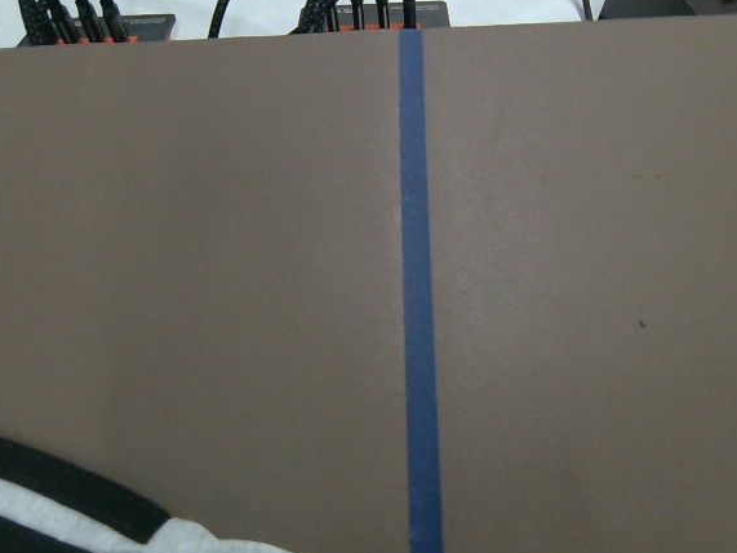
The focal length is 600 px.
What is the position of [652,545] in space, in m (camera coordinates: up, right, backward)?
(-0.081, 0.085, -0.178)

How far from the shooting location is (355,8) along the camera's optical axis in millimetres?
339

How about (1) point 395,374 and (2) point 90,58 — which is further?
(2) point 90,58

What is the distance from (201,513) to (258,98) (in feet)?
0.534

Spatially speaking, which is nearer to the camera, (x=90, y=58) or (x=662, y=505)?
(x=662, y=505)

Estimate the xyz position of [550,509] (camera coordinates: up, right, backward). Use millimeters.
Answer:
(-72, 56, -183)

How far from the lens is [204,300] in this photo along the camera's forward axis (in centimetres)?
21.5

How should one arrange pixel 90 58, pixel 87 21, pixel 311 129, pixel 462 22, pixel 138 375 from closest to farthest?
pixel 138 375 → pixel 311 129 → pixel 90 58 → pixel 87 21 → pixel 462 22

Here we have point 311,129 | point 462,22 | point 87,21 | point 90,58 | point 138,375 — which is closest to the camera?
point 138,375

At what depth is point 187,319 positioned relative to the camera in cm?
21.2

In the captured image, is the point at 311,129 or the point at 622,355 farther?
the point at 311,129

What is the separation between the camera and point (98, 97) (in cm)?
25.5

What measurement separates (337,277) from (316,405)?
0.154 feet

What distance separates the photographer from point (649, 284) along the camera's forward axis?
0.212 metres

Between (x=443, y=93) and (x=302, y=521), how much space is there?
173mm

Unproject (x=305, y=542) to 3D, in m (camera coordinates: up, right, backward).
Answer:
(-0.081, -0.019, -0.182)

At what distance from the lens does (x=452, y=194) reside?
0.229 m

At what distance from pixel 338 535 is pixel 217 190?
0.134 meters

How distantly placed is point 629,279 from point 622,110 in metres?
0.075

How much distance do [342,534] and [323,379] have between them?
0.049 meters

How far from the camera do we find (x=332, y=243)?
0.731 ft

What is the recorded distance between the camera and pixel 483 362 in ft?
0.664

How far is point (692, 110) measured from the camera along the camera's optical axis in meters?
0.241
